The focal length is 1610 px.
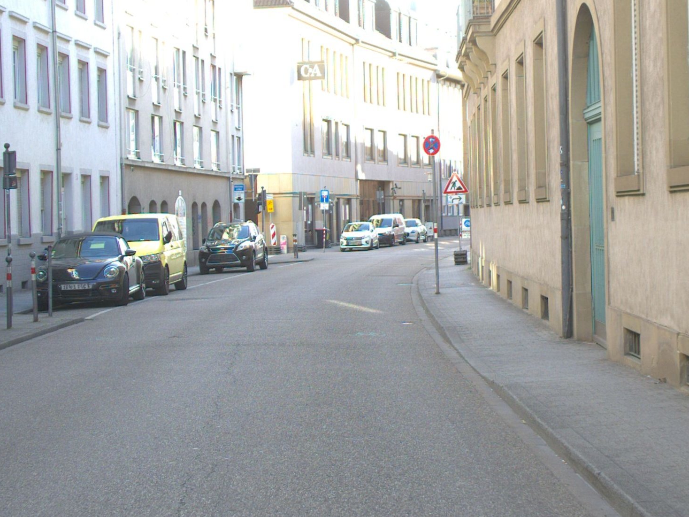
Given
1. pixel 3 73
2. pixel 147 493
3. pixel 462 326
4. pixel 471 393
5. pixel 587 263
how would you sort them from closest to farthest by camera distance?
pixel 147 493, pixel 471 393, pixel 587 263, pixel 462 326, pixel 3 73

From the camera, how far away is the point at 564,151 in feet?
69.0

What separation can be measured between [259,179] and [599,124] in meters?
46.6

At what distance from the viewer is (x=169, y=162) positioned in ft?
174

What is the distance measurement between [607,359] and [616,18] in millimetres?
3632

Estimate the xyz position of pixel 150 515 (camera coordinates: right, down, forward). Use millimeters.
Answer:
(-1026, 1350, 8483)

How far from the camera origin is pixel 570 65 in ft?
66.4

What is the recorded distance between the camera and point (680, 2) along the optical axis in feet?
43.1

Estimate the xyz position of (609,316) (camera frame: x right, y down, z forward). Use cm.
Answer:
(321, 70, 1955)

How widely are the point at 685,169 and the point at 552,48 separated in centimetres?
967

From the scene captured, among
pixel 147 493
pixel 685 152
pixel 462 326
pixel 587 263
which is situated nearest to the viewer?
pixel 147 493

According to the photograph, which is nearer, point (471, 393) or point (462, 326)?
point (471, 393)

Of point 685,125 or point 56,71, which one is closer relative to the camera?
point 685,125

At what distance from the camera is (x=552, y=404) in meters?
12.8

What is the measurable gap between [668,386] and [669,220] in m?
1.49

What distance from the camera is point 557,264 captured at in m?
22.0

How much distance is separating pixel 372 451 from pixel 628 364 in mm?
6202

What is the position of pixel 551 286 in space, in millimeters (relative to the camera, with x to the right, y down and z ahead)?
(2943, 389, 22918)

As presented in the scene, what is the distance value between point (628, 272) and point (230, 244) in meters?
37.0

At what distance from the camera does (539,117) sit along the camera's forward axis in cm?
2387

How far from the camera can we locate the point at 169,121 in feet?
178

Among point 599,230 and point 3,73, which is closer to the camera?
point 599,230

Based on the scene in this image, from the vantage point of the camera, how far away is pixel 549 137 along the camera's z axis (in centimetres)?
2274
